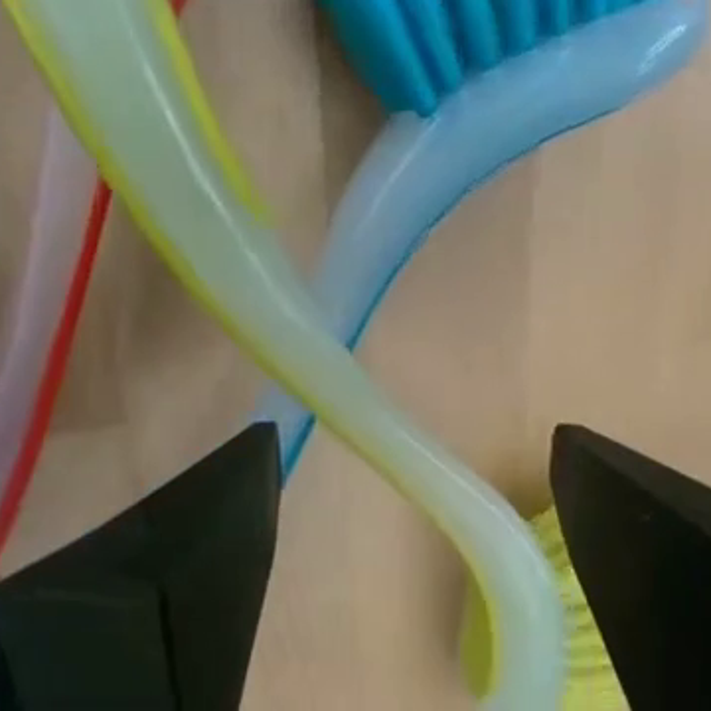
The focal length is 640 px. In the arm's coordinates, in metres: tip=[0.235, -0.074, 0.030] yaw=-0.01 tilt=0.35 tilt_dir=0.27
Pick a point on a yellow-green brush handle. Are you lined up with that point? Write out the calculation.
Yellow-green brush handle: pixel (309, 376)
Where the gripper would land: (372, 425)
Gap right in the picture ≈ -0.013 m
Gap up in the picture ≈ 0.011 m
Picture right, in the arm's axes = (cos(yaw), sin(yaw)) = (cos(-0.01), sin(-0.01)) = (1.000, -0.010)
Picture up, in the arm's axes = (-sin(yaw), cos(yaw)) = (0.010, 1.000)
Move = gap right * picture right + gap up * picture up = -0.013 * (1.000, -0.010) + 0.011 * (0.010, 1.000) = (-0.013, 0.011) m
New position = tip + move = (0.235, -0.074) + (-0.013, 0.011) = (0.222, -0.063) m
Length of the move = sqrt((-0.013)^2 + 0.011^2) = 0.017 m
Lined up (within 0.02 m)? 0.017 < 0.02, so yes
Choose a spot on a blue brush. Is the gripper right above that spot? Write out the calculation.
Blue brush: pixel (510, 79)
Where the gripper would land: (372, 425)
Gap right in the picture ≈ 0.022 m
Gap up in the picture ≈ 0.062 m
Picture right, in the arm's axes = (cos(yaw), sin(yaw)) = (cos(-0.01), sin(-0.01)) = (1.000, -0.010)
Picture up, in the arm's axes = (-sin(yaw), cos(yaw)) = (0.010, 1.000)
Move = gap right * picture right + gap up * picture up = 0.022 * (1.000, -0.010) + 0.062 * (0.010, 1.000) = (0.023, 0.062) m
New position = tip + move = (0.235, -0.074) + (0.023, 0.062) = (0.258, -0.012) m
Length of the move = sqrt(0.023^2 + 0.062^2) = 0.066 m
Lined up (within 0.02 m)? 0.066 >= 0.02, so no
